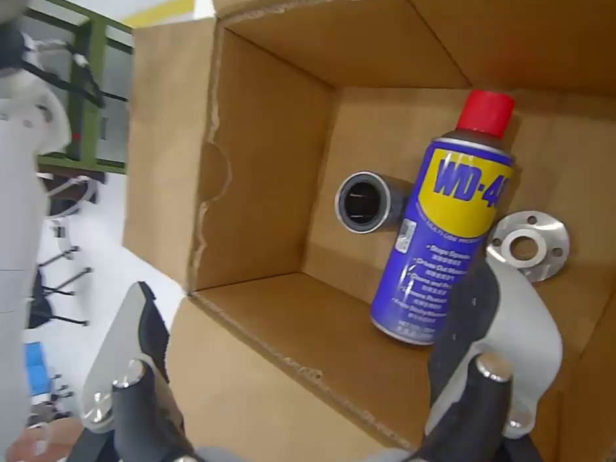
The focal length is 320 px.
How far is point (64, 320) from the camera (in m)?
3.102
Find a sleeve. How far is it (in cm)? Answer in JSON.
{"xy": [365, 203], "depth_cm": 27.4}
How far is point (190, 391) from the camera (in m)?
0.263
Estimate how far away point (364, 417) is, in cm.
17.7
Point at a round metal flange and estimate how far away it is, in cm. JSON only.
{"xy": [529, 244], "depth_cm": 24.0}
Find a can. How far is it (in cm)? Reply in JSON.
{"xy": [452, 227], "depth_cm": 22.7}
